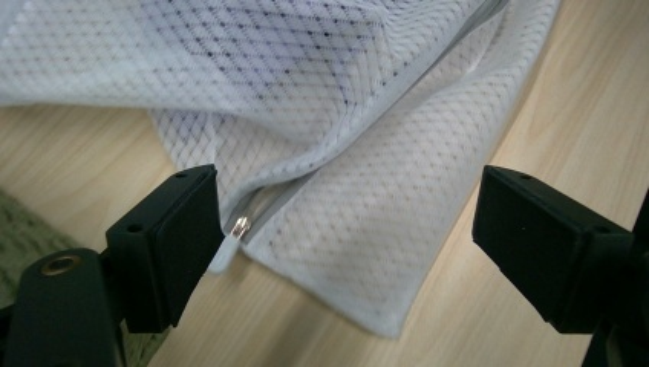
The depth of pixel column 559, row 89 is 197 millimetres.
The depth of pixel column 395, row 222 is 170 millimetres.
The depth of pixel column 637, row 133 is 189 millimetres.
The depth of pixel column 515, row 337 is 154 millimetres.
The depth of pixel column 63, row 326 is 50 millimetres.
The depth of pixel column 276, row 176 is 164 millimetres.
